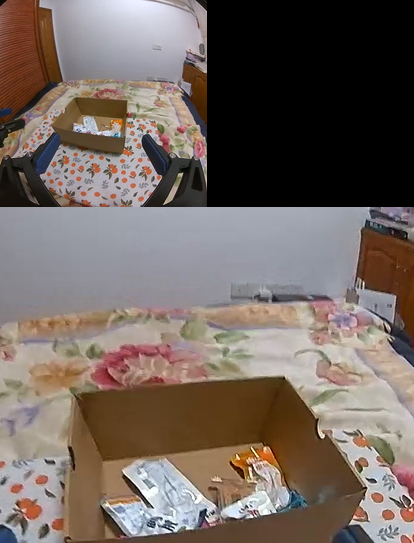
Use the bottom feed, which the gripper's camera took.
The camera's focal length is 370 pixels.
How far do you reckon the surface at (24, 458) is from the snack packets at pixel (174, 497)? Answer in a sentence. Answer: Measured point to point, the surface at (24, 458) and the snack packets at pixel (174, 497) are 286 mm apart.
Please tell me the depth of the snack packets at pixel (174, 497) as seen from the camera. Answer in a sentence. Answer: The snack packets at pixel (174, 497) has a depth from the camera of 469 mm.
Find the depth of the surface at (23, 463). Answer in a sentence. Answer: The camera is separated from the surface at (23, 463) by 524 mm.
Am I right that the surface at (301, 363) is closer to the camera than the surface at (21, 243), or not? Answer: yes
